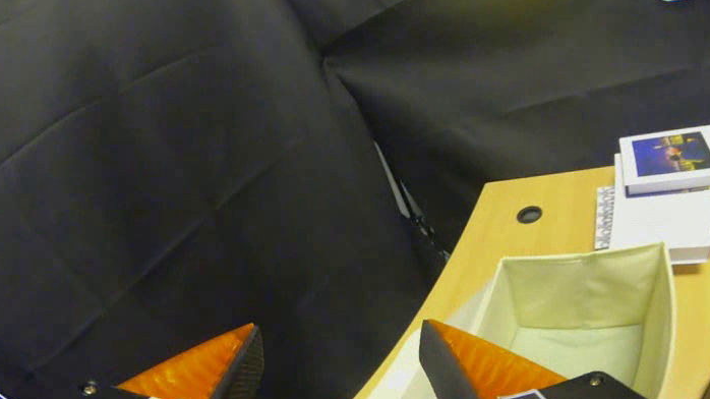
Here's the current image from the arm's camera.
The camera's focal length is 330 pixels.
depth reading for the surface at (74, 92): 44 centimeters
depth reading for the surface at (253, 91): 74 centimeters
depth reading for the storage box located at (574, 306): 31 centimeters
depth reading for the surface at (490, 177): 90 centimeters
